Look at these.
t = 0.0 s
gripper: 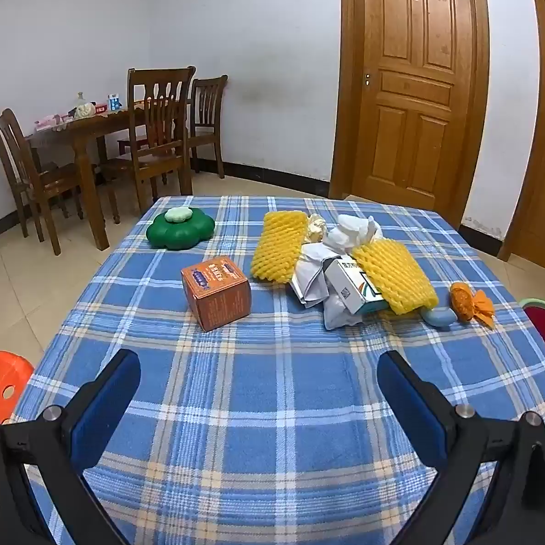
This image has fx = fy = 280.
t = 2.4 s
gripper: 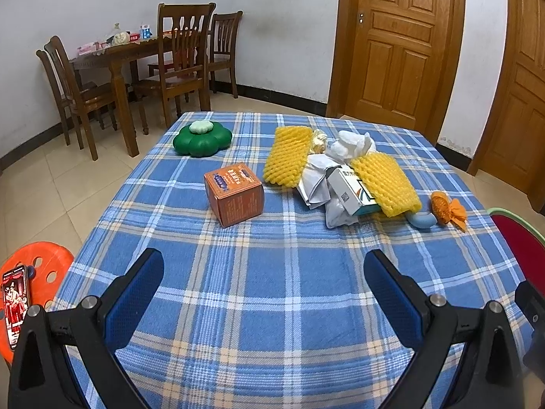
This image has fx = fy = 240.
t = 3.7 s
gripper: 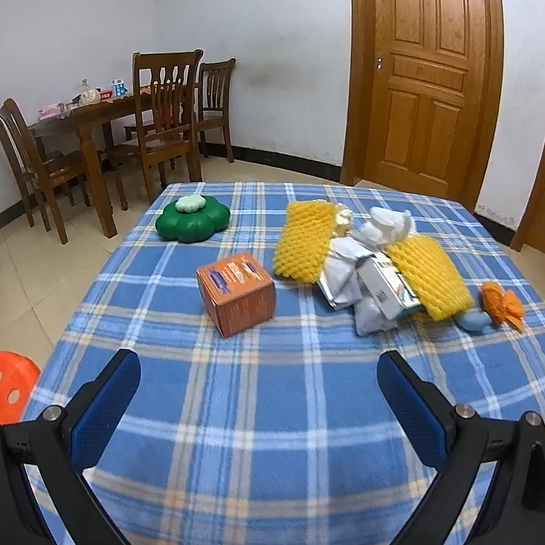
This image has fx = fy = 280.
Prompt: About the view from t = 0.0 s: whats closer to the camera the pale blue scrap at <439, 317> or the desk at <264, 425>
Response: The desk

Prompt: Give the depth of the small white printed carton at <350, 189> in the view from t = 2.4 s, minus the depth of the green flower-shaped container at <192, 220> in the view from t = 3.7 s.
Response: -10.1 cm

